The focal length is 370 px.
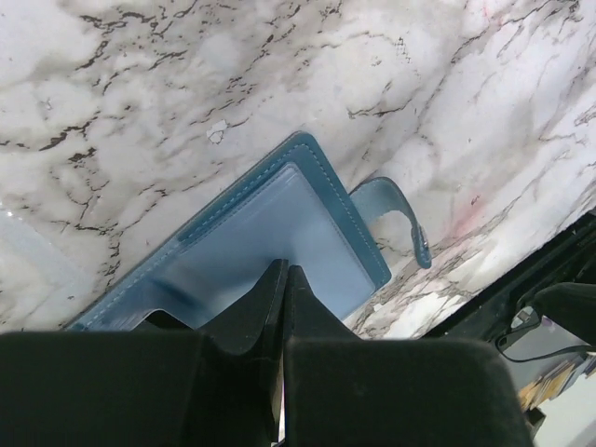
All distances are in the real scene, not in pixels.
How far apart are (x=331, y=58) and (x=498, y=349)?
14.28 inches

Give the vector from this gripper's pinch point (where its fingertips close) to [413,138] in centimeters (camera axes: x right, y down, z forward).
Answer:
(5.5, -5.7, 0.7)

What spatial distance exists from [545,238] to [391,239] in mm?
182

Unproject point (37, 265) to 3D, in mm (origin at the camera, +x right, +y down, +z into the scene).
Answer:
(-78, 11, 107)

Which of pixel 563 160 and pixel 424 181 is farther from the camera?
pixel 563 160

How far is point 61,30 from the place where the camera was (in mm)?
82

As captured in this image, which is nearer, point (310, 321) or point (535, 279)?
point (310, 321)

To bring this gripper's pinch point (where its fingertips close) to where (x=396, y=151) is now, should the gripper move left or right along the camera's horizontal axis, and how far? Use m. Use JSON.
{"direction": "right", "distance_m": 0.047}

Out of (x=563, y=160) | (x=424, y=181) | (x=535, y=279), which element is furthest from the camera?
(x=535, y=279)

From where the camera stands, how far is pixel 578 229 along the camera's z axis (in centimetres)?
31.2

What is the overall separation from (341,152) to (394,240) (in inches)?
2.68

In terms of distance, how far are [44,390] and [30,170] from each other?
0.278 ft

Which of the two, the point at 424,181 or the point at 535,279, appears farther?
the point at 535,279

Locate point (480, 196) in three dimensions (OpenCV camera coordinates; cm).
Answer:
(10.3, -1.8, 20.8)

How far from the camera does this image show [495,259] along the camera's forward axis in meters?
0.263

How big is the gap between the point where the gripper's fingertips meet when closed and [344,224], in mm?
33

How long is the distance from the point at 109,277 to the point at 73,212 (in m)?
0.026

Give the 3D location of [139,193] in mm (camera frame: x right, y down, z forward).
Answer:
(-49, -11, 110)

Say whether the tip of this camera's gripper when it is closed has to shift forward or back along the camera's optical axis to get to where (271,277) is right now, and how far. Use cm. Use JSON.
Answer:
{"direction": "back", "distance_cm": 2.7}

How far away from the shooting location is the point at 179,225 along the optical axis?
123 millimetres

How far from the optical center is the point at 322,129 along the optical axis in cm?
13.1

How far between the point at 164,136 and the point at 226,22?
36 millimetres

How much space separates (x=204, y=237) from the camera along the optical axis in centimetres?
12.9

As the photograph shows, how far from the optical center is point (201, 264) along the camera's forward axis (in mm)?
134

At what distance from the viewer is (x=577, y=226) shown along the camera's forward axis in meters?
0.309

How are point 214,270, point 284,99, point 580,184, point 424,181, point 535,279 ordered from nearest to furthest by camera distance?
point 284,99
point 214,270
point 424,181
point 580,184
point 535,279

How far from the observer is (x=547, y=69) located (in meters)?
0.176
